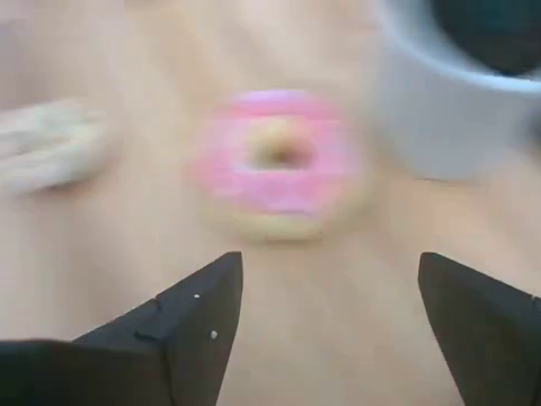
From the camera's view, relative to the white pot @ x=485, y=78, the pink donut @ x=276, y=164 is on the left.
For the pink donut @ x=276, y=164 versus the white pot @ x=485, y=78 in the camera frame, the vertical direction is down.
